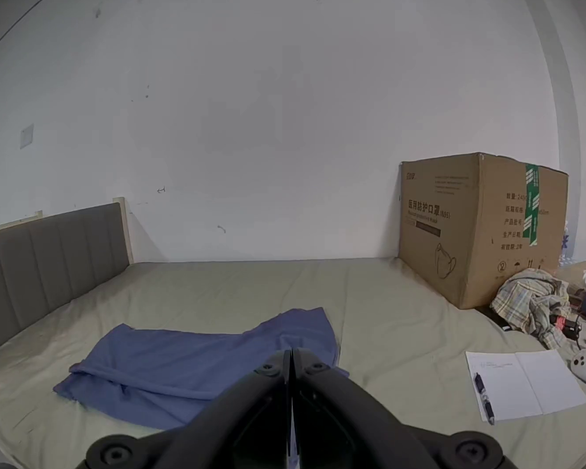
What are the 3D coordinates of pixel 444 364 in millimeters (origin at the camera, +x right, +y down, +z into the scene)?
(338, 289, 443)

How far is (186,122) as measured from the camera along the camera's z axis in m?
1.154

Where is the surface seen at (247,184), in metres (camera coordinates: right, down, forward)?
(-0.226, -0.248, 1.220)

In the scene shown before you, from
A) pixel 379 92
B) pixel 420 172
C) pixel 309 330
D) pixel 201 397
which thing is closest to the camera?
pixel 201 397

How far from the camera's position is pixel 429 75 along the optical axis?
1043mm

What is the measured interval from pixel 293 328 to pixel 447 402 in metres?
0.415

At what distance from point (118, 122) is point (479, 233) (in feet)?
5.894

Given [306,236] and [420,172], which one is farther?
[306,236]

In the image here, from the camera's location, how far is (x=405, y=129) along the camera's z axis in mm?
1129

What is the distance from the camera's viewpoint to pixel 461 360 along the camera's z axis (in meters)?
0.446

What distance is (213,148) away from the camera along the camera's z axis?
1.183m

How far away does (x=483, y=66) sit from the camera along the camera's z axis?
978 millimetres

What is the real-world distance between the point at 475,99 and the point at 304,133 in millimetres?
1019

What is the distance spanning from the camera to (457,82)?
3.382 ft

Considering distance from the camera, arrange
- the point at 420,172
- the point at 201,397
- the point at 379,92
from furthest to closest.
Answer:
1. the point at 379,92
2. the point at 420,172
3. the point at 201,397

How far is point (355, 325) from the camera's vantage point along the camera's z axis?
2.132 ft

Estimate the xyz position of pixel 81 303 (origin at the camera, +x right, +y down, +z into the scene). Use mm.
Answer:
(-839, 264, 733)

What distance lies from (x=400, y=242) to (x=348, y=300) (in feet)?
1.993

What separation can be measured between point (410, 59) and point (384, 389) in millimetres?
1457

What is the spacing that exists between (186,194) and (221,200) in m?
0.201

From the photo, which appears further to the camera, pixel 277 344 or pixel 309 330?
pixel 309 330

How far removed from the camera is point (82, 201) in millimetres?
1249

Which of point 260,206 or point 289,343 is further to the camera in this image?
point 260,206
